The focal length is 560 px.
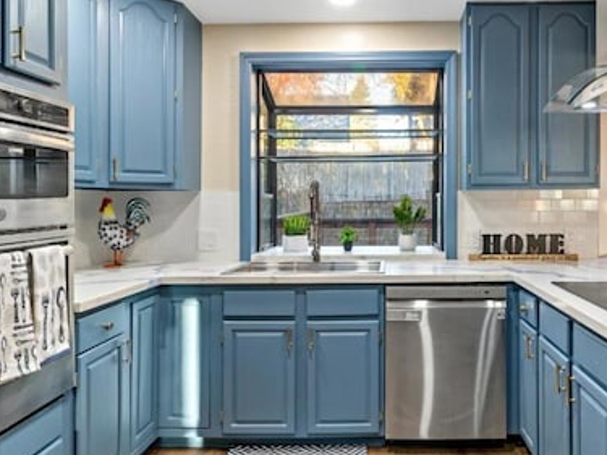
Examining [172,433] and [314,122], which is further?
[314,122]

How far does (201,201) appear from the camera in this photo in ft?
12.4

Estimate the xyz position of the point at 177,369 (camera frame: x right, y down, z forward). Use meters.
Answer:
(-0.64, 0.74, 3.07)

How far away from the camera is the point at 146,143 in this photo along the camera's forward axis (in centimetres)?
326

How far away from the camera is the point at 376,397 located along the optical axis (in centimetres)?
295

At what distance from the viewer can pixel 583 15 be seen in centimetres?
306

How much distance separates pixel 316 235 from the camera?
3558 mm

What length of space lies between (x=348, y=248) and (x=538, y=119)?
4.83 feet

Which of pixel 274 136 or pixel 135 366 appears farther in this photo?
pixel 274 136

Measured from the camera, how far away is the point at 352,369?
9.71 ft

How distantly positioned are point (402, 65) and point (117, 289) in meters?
2.18

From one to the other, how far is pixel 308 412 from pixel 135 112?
188 centimetres

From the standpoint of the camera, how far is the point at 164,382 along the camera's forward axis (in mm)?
3081

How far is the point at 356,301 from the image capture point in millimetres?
2949

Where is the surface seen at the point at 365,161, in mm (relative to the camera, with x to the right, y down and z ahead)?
(427, -455, 3766)

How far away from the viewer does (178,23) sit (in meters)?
3.36

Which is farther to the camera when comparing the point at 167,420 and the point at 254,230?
the point at 254,230

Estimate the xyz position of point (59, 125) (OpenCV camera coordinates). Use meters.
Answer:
(-0.85, -0.36, 2.09)

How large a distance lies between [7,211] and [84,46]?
4.62 feet

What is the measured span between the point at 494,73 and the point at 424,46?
1.80ft

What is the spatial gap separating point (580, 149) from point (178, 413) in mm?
2683
